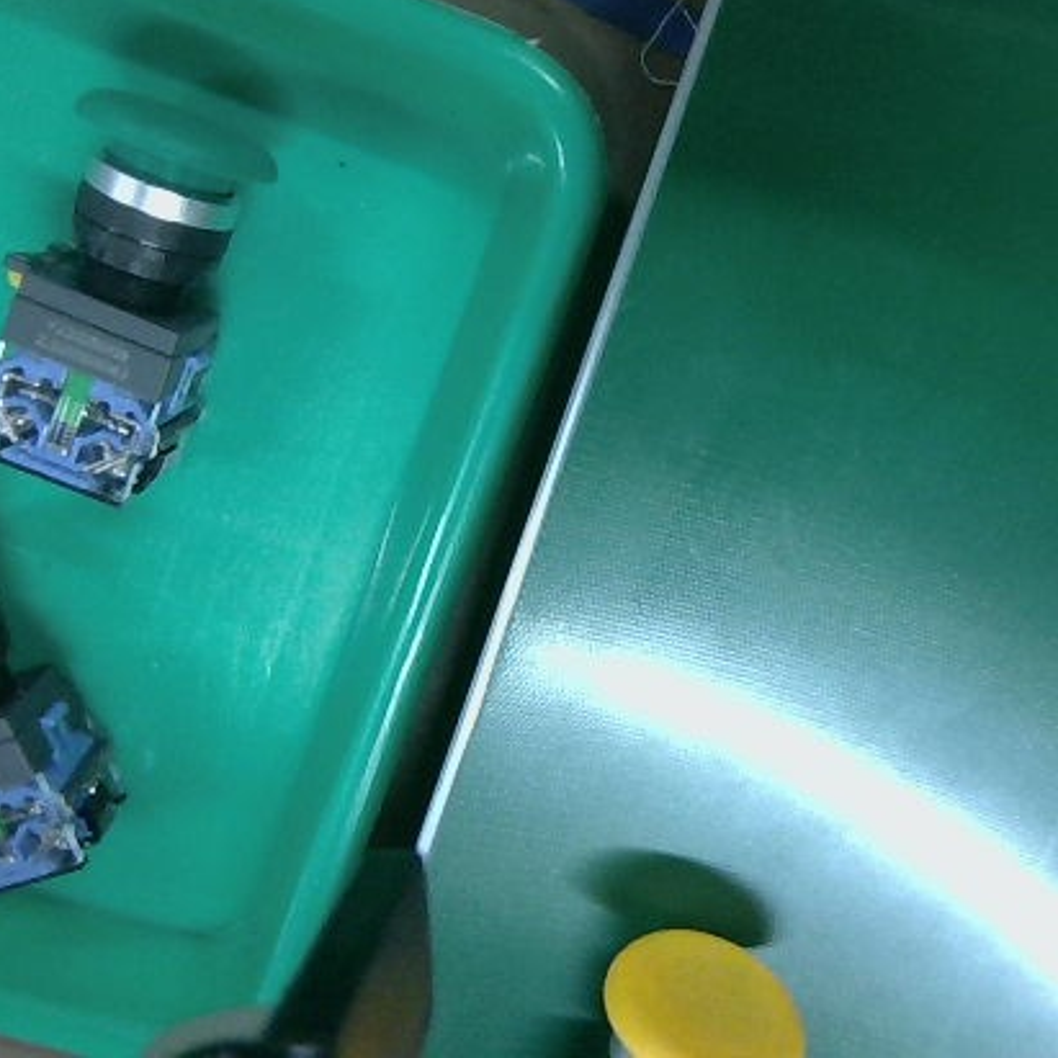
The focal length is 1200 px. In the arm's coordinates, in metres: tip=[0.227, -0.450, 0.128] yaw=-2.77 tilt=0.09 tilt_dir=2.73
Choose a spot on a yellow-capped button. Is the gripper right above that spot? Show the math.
Yellow-capped button: at (686, 994)
Spot straight below the gripper: (735, 686)
Offset right in the picture ~ -0.012 m
Offset up in the picture ~ -0.056 m
Picture right, in the arm's axes = (cos(yaw), sin(yaw)) = (cos(-2.77), sin(-2.77)) = (-0.932, -0.363)
Picture up, in the arm's axes = (-sin(yaw), cos(yaw)) = (0.363, -0.932)
Move = offset right * picture right + offset up * picture up = -0.012 * (-0.932, -0.363) + (-0.056) * (0.363, -0.932) = (-0.009, 0.057) m
Target = tip + move = (0.227, -0.450) + (-0.009, 0.057) = (0.218, -0.393) m
Length of the move = sqrt((-0.009)**2 + 0.057**2) = 0.058 m
Lined up (within 0.02 m)? 0.058 >= 0.02, so no
